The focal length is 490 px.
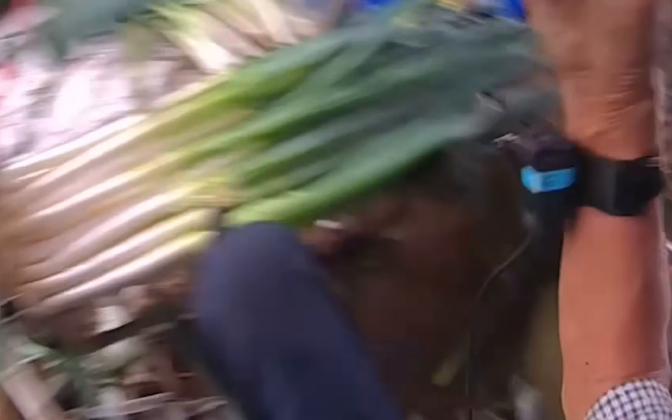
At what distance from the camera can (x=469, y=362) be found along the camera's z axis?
34.98 inches

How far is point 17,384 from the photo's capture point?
604mm

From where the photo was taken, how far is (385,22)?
793 mm

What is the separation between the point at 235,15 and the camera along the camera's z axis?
102.2 cm

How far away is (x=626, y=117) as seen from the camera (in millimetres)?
243

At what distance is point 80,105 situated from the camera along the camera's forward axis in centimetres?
97.2
